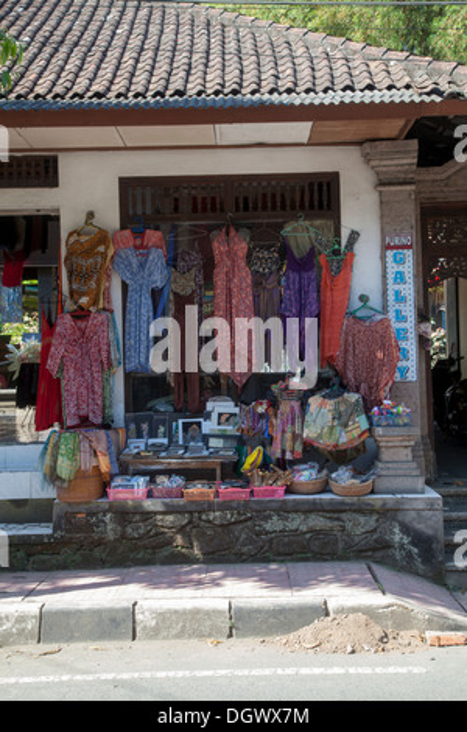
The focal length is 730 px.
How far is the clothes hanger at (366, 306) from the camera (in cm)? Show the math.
Opposite edges: (350, 313), (384, 314)
Real size: about 36.5 cm
Size in pixels = sqrt((384 - 350)^2 + (314 - 313)^2) = 34 px
Distance = focal length * real size / size in pixels = 730 * 36.5 / 34 = 783.7 cm
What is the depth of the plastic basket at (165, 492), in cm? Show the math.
Opposite edges: (150, 492), (183, 493)
Real size: about 32.6 cm
Size in pixels = sqrt((183 - 150)^2 + (493 - 492)^2) = 33 px
Distance = focal length * real size / size in pixels = 730 * 32.6 / 33 = 721.2 cm
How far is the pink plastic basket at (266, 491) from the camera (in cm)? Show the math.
Opposite edges: (252, 492), (285, 492)
Real size: about 33.3 cm
Size in pixels = 285 - 252 = 33 px
Distance = focal length * real size / size in pixels = 730 * 33.3 / 33 = 736.6 cm
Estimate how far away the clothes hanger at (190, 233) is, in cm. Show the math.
Opposite edges: (176, 234), (208, 232)
Real size: about 37.0 cm
Size in pixels = sqrt((208 - 176)^2 + (234 - 232)^2) = 32 px
Distance = focal length * real size / size in pixels = 730 * 37.0 / 32 = 844.1 cm
